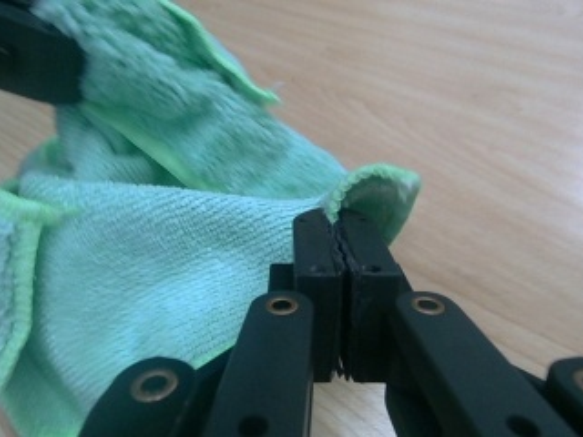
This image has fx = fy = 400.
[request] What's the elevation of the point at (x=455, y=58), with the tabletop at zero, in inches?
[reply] The point at (x=455, y=58) is 0.0 inches above the tabletop.
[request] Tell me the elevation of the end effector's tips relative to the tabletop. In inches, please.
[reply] The tool tip's height over the tabletop is 2.4 inches.
